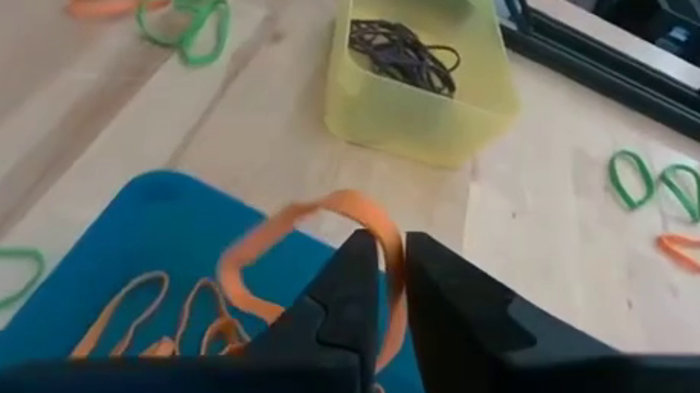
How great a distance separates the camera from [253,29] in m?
0.389

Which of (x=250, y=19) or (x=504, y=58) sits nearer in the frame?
(x=504, y=58)

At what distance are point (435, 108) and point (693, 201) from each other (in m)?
0.313

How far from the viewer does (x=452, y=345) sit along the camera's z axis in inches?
2.91

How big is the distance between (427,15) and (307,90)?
162mm

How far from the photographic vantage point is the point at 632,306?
35.6 cm

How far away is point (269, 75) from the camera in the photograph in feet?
1.195

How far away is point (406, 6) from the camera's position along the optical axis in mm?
452

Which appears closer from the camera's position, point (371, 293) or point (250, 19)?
point (371, 293)

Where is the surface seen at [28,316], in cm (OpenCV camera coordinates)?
(-10.7, 4.0, 16.5)

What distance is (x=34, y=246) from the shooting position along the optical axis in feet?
0.779

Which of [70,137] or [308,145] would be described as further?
[308,145]

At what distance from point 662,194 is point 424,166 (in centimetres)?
25.0

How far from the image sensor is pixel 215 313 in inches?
9.66

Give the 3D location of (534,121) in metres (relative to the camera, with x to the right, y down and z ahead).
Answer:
(0.169, -0.070, 0.453)

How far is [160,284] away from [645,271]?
34.8cm

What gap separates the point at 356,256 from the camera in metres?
0.092
